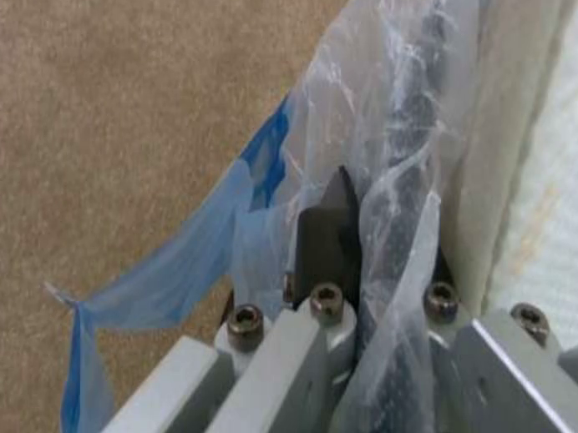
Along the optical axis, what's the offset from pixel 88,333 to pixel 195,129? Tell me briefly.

Seen from the camera, pixel 195,129 lies further off than pixel 88,333 by about 74 mm.

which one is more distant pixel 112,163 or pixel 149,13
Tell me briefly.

Seen from the camera, of pixel 112,163 and pixel 149,13 the further one is pixel 149,13.

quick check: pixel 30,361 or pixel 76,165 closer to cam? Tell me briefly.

Comparing how far pixel 30,361 and pixel 76,165 are from the camera, the nearer is pixel 30,361.

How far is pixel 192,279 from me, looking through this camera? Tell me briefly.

In this image, the depth of pixel 192,279 is roughly 348 mm.

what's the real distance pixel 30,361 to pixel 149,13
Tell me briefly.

Pixel 149,13 lies at a distance from pixel 30,361 of about 272 mm.

